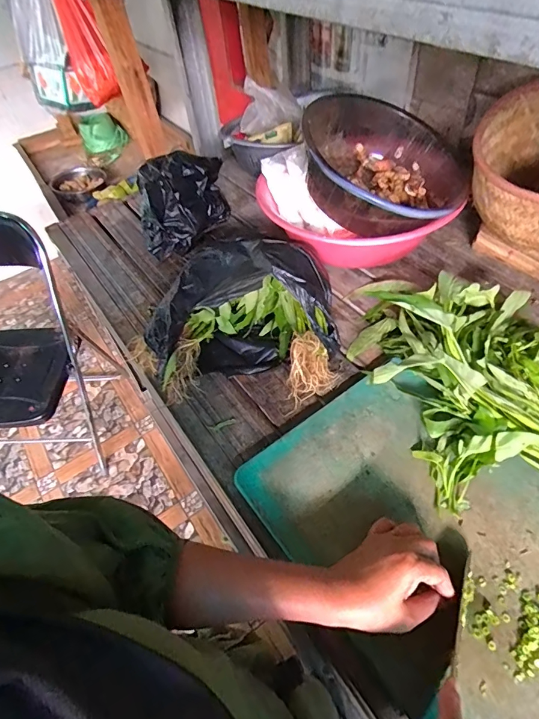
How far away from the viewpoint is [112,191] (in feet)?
5.510

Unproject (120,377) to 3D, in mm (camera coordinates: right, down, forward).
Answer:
(-648, 80, 1792)

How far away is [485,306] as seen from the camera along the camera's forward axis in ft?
1.948

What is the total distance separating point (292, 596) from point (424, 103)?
1093 millimetres

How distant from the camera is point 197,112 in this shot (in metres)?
1.048

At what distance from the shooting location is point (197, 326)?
25.19 inches

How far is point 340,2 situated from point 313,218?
1.447ft

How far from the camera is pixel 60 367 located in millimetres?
1339

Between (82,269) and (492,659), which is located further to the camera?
(82,269)

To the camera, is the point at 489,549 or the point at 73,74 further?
the point at 73,74

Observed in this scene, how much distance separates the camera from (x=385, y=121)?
33.71 inches

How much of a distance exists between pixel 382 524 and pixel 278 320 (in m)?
0.342

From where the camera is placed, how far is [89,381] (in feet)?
5.873

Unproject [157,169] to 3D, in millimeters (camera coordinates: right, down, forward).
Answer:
(-202, -343, 746)

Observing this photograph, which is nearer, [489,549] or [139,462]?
[489,549]

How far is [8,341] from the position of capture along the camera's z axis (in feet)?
4.869

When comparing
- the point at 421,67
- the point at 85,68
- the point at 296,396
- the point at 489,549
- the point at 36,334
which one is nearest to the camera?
the point at 489,549

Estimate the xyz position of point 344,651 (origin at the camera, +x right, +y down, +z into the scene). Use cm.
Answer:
(7.4, 28.4, 40.0)

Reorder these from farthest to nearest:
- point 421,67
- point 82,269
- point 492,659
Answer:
1. point 421,67
2. point 82,269
3. point 492,659

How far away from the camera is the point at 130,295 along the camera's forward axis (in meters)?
0.765

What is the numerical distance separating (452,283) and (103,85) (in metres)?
1.148

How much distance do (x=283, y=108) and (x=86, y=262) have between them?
56.5cm

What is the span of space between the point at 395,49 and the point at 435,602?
116.6 cm
